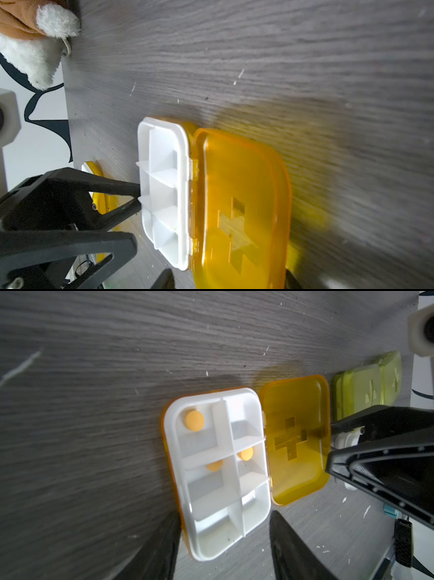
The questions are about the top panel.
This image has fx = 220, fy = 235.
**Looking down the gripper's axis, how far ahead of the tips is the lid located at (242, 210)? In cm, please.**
About 1.6 cm along the axis.

